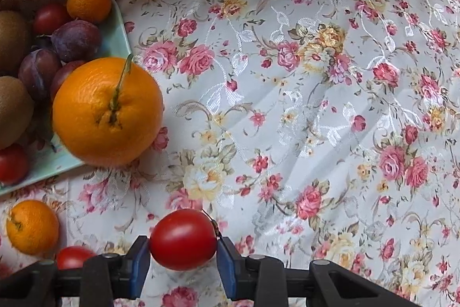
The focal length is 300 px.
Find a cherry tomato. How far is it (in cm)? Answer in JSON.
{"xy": [183, 239], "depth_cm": 12.9}
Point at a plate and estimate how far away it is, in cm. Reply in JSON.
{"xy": [39, 165], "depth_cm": 21.7}
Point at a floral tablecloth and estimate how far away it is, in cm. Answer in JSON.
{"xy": [336, 90], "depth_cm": 20.6}
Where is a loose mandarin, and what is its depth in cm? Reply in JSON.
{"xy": [32, 227], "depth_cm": 18.5}
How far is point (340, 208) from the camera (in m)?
0.20
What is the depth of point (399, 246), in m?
0.19
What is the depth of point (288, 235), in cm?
19.7
